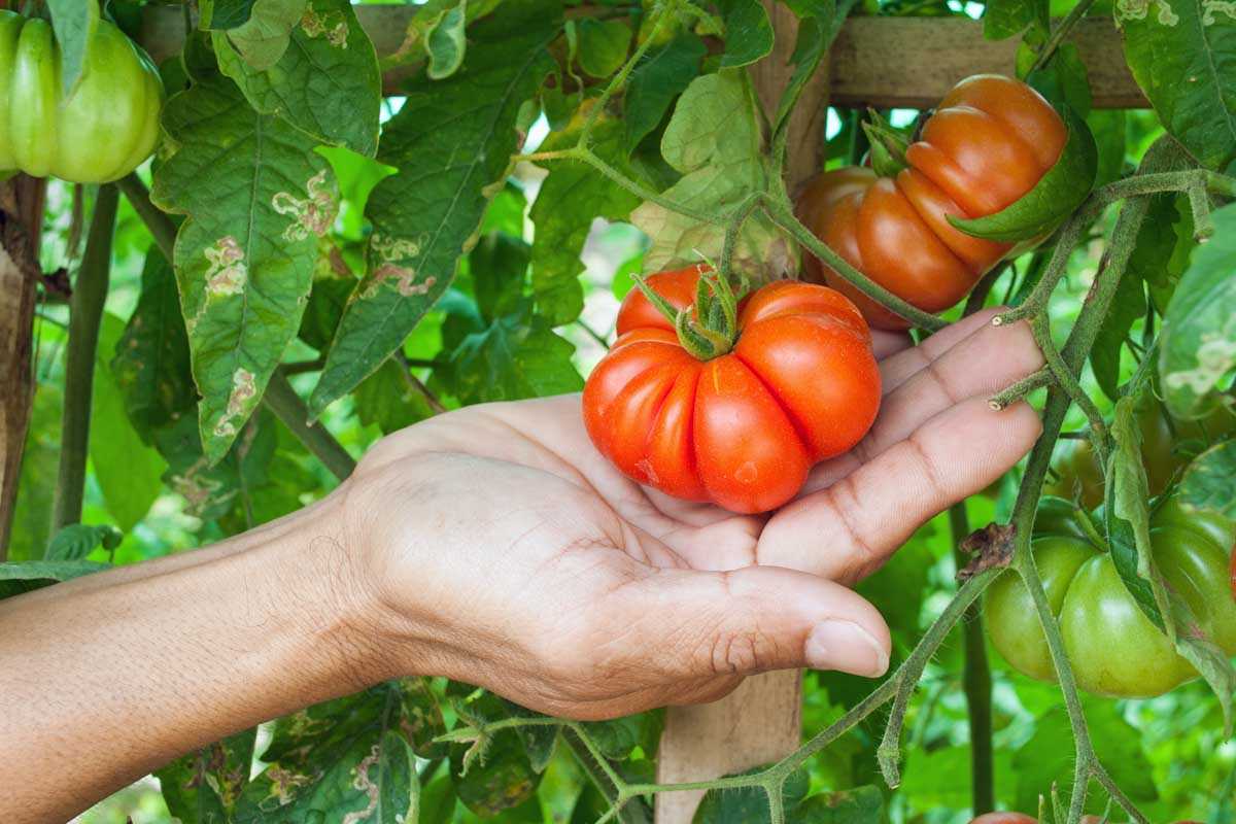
Q1. open gripper how much for the ripe red tomato at [734, 396]? Use meters. Roughly is fine.
A1. 0.08m

Q2. what length is the green leaf at [241, 245]
Use meters. Roughly is fine.
A2. 0.11m

Q3. How far is it from the green leaf at [241, 245] over to the ripe red tomato at [734, 396]? Use meters. Roughly is fine.
A3. 0.15m

